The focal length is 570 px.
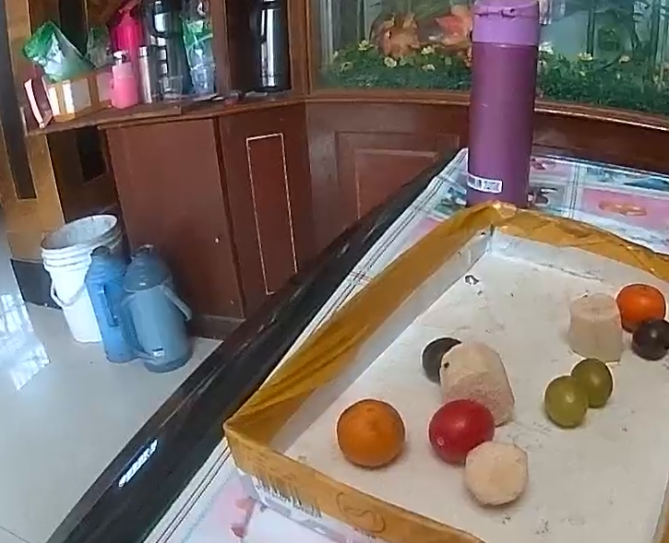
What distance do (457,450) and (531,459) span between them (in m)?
0.041

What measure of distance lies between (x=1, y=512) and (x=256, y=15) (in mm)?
1510

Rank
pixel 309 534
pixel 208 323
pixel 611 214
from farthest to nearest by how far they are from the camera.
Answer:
pixel 208 323 → pixel 611 214 → pixel 309 534

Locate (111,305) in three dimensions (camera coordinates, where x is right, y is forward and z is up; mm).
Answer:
(-680, 1634, -78)

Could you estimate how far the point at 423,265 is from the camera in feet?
1.205

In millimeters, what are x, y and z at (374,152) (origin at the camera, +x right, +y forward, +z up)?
(99, 1501, 321)

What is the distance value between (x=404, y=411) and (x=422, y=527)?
11.4 cm

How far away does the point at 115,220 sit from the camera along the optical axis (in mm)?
1852

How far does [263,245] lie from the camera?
1.643 m

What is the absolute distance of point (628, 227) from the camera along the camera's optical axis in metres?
0.515

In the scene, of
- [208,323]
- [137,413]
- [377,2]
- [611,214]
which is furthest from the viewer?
[208,323]

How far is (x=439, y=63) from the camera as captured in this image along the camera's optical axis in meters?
1.374

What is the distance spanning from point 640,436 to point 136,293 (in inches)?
59.09

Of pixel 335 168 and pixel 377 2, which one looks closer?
pixel 377 2

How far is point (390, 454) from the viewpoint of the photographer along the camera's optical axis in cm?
25.0

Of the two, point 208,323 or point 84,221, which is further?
point 84,221

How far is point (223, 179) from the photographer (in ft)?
5.019

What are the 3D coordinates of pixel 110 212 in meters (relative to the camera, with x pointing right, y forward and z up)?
(-0.860, 2.063, 0.254)

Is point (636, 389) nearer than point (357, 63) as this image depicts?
Yes

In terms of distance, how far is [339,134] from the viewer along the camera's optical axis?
4.974ft

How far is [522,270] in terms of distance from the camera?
416 millimetres

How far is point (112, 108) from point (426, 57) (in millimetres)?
994

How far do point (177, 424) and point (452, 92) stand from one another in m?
1.252
